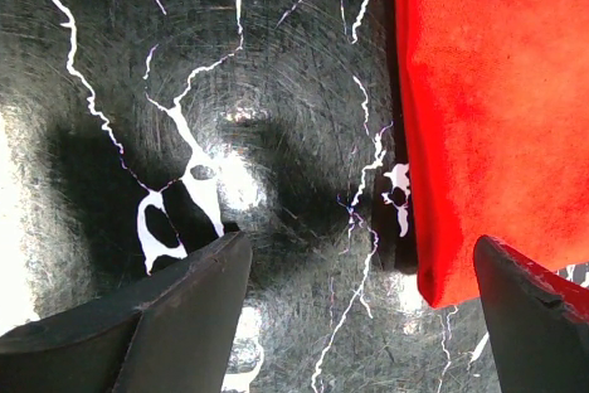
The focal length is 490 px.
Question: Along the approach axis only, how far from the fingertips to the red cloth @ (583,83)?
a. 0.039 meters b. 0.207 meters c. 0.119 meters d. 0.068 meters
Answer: d.

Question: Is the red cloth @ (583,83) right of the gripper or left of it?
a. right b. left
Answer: a.

